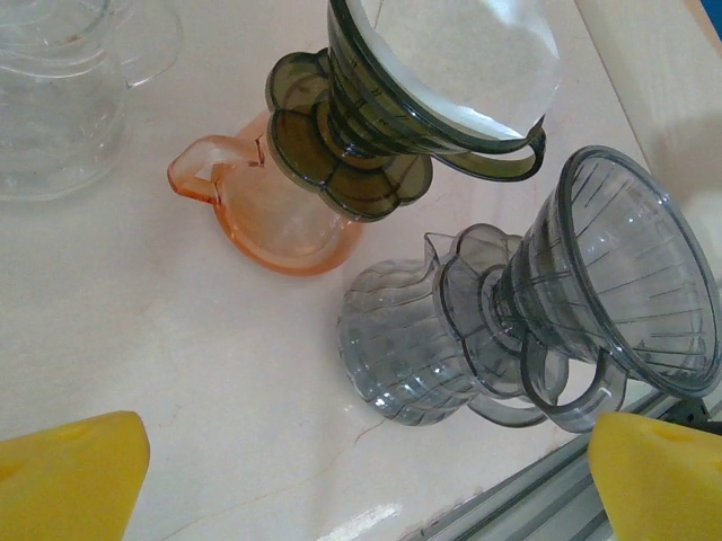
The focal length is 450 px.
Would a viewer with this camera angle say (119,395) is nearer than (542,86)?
No

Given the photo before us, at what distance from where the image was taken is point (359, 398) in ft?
0.92

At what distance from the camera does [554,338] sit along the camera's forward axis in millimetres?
178

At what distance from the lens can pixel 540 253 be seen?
16.7 centimetres

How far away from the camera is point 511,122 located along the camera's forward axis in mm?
153

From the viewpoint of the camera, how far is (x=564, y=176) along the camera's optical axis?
6.52 inches

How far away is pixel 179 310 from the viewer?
240mm

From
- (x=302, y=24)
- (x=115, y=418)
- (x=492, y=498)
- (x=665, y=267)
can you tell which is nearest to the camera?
(x=115, y=418)

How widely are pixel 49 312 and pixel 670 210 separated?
0.30 m

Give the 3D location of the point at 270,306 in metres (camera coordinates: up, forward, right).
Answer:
(-0.022, 0.268, -0.055)

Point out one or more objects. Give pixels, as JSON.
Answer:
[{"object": "matching grey glass server", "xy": [401, 355]}, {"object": "orange-tinted glass server", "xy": [271, 214]}]

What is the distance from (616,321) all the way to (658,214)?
5.4 cm

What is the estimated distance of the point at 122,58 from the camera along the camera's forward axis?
0.882ft

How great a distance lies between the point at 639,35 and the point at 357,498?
0.79m

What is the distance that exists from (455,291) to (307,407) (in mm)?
113

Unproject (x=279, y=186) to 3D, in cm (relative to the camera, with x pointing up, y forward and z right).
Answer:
(4.7, 24.9, -4.6)

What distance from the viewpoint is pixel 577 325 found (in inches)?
6.18

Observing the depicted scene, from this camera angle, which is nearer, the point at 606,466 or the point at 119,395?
the point at 606,466
